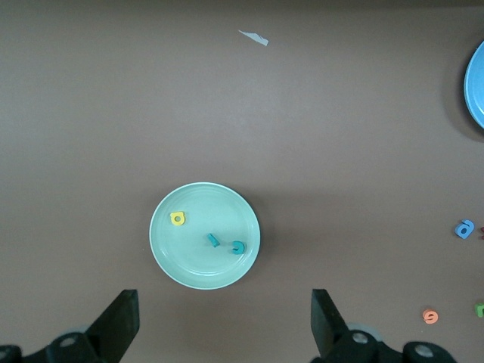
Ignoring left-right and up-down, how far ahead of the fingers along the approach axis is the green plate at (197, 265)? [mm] 373
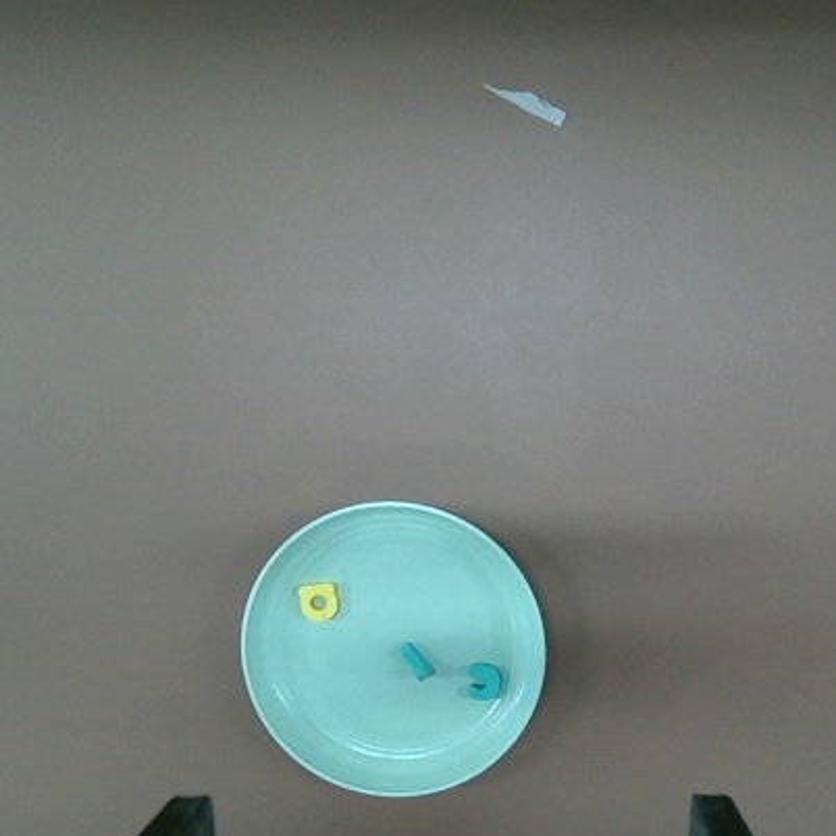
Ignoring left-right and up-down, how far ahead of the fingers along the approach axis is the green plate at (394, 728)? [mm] 373
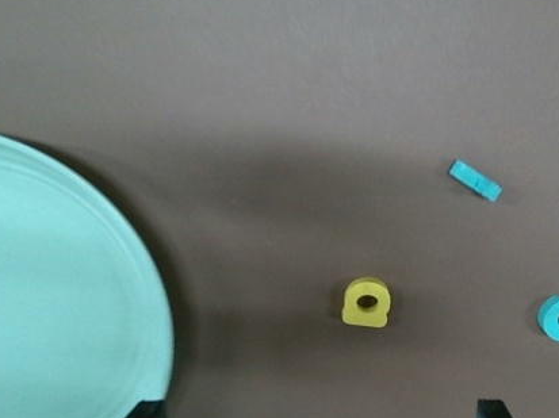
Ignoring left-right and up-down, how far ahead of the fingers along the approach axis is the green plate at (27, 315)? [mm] 102
